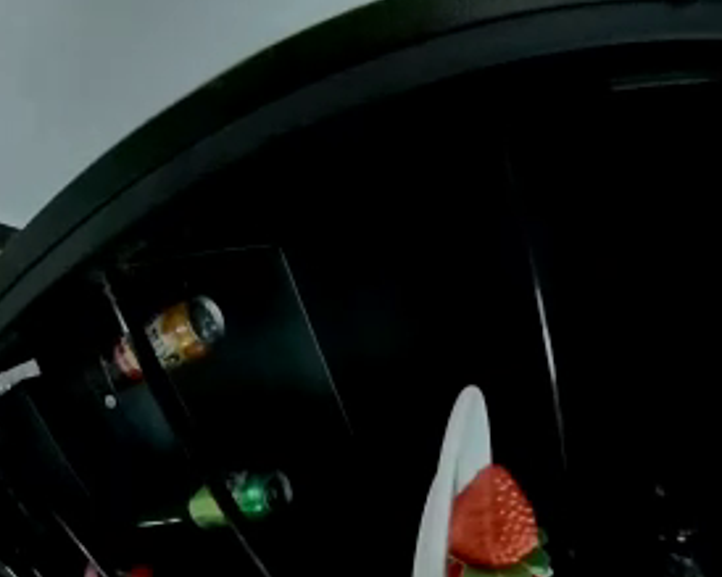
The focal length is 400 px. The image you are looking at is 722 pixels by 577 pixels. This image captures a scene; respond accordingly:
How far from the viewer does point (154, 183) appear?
164 mm

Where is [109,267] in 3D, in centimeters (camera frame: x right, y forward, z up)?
(-13.6, 21.3, 1.9)

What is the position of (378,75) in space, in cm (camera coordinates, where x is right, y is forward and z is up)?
(0.4, 13.8, 7.2)

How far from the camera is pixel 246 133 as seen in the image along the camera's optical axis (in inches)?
6.01

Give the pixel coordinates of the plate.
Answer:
[441,515]

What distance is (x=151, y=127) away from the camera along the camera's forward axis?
0.16 meters

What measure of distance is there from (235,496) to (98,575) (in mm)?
212

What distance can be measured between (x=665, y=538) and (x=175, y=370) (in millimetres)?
523

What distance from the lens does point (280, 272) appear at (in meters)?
0.41

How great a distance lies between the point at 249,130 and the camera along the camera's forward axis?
152 mm

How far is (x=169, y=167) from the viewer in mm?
161

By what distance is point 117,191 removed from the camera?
0.547 feet

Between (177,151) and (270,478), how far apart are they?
1.168 ft

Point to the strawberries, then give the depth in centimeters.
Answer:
[499,546], 10.4 centimeters

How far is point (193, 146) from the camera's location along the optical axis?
0.515 feet
